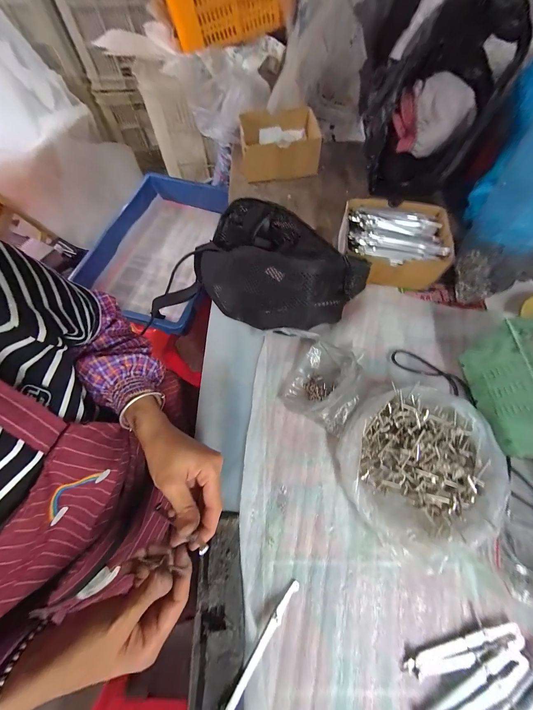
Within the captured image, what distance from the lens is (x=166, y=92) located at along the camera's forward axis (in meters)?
0.762

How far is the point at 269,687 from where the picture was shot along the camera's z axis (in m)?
0.252

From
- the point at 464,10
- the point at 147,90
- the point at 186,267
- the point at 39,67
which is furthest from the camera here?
the point at 39,67

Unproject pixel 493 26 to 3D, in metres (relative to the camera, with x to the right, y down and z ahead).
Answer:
(0.317, -0.458, 0.354)

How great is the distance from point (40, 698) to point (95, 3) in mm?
1825

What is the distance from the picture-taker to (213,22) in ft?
2.303

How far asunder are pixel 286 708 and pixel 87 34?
2.003 metres

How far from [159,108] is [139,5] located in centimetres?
60.0

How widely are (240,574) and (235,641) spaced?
0.188ft

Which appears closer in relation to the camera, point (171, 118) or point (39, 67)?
point (171, 118)

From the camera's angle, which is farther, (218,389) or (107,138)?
(107,138)

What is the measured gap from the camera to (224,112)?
0.632 meters

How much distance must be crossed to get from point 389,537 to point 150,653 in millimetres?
249

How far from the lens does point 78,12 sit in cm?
98.8

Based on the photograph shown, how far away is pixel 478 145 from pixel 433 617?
68.2cm

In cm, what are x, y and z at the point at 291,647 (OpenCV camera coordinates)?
(2.6, 30.8, 26.7)

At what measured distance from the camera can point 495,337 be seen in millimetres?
320

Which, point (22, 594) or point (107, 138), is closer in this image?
point (22, 594)

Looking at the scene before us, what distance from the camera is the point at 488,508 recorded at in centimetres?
28.7

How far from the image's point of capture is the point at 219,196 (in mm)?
680

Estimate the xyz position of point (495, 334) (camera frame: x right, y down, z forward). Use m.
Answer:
(0.288, -0.026, 0.319)

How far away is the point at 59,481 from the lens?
23.5cm

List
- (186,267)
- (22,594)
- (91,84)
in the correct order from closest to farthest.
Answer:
(22,594)
(186,267)
(91,84)
